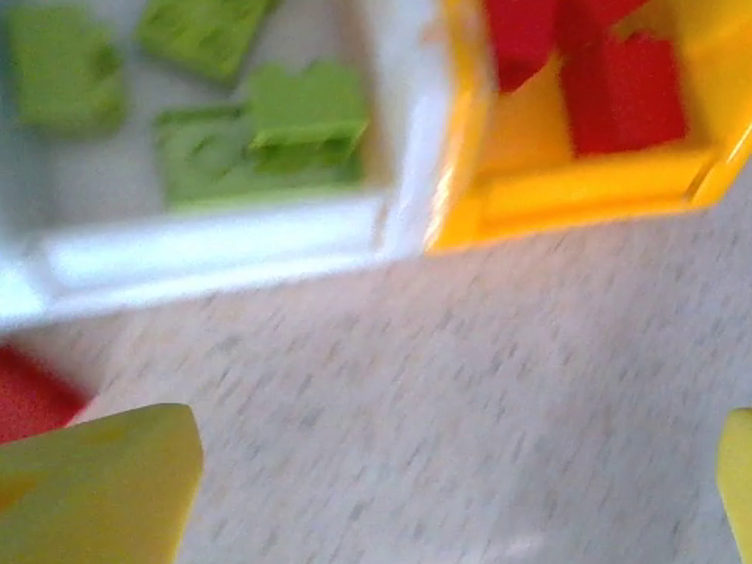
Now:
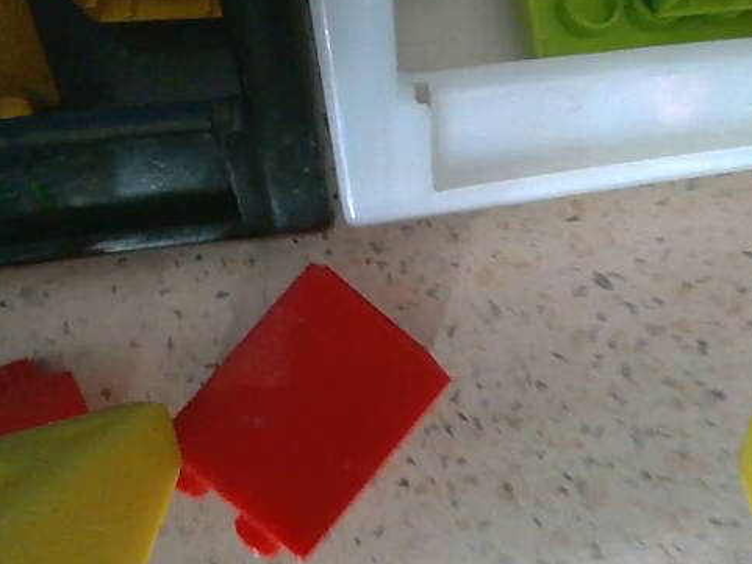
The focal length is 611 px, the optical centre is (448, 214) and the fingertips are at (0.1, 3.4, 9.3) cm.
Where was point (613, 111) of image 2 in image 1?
[193, 246]
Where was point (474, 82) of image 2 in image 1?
[76, 235]
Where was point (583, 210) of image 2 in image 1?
[218, 294]
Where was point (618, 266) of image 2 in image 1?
[243, 331]
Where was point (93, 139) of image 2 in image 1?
out of view
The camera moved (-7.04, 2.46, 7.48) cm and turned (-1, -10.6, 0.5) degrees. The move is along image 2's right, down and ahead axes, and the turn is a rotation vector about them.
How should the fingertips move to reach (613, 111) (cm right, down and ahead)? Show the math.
In image 1: (193, 246)
Lens distortion: small
Corrected for the turn = (193, 246) rotated by (1, 10.6, -0.5) degrees = (318, 235)
Disparity in x = 318 - 613 = -295 px
Pixels from centre = 318 - 448 = -130 px
Depth = (focal length × move right - pixels from centre × move ahead) / disparity = (611 × (-7.04) - (-130) × 7.48) / (-295) = (-4301.44 - (-972.4)) / (-295) = -3329.04 / (-295) = 11.3 cm
Right of the camera = (x - centre x) × depth / focal length = (613 - 448) × 11.3 / 611 = 3.1 cm
Down from the camera = (y - centre y) × depth / focal length = (111 - 214) × 11.3 / 611 = -1.9 cm
From the fingertips = (right, down, depth) - fingertips = (3.1, -1.9, 11.3) - (0.1, 3.4, 9.3) = (3.0, -5.3, 2.0) cm
Between the fingers? no
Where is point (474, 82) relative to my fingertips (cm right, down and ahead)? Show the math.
In image 1: (76, 235)
Lens distortion: small
Corrected for the turn = (76, 235) rotated by (1, 10.6, -0.5) degrees = (217, 225)
Disparity in x = 217 - 474 = -257 px
Pixels from centre = 217 - 448 = -231 px
Depth = (focal length × move right - pixels from centre × move ahead) / disparity = (611 × (-7.04) - (-231) × 7.48) / (-257) = (-4301.44 - (-1727.88)) / (-257) = -2573.56 / (-257) = 10.0 cm
Right of the camera = (x - centre x) × depth / focal length = (474 - 448) × 10.0 / 611 = 0.4 cm
Down from the camera = (y - centre y) × depth / focal length = (82 - 214) × 10.0 / 611 = -2.2 cm
From the fingertips = (right, down, depth) - fingertips = (0.4, -2.2, 10.0) - (0.1, 3.4, 9.3) = (0.3, -5.6, 0.7) cm
Between the fingers? no
